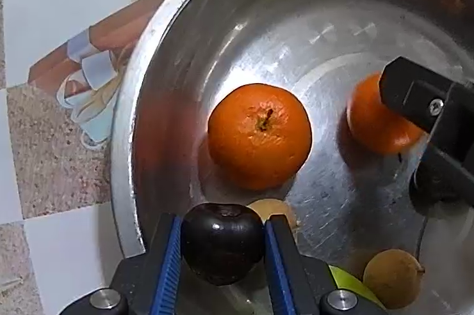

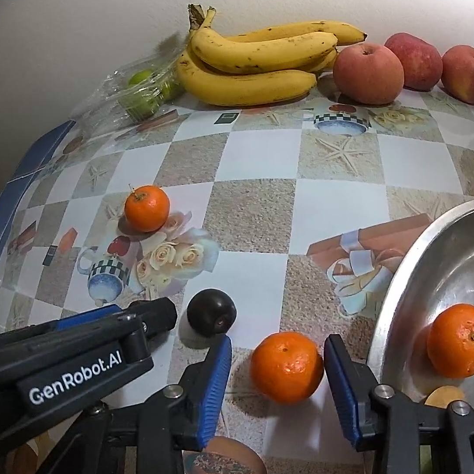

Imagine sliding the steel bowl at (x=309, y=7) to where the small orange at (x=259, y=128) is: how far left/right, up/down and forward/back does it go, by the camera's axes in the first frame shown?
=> left: 1.2 inches, down: 2.3 inches, back: 2.0 inches
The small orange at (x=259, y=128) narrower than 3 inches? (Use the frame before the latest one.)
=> yep
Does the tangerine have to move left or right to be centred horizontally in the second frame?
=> left
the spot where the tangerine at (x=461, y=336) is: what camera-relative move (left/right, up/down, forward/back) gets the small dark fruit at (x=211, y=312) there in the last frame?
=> right: 4.9 inches, down: 0.4 inches, back: 1.5 inches
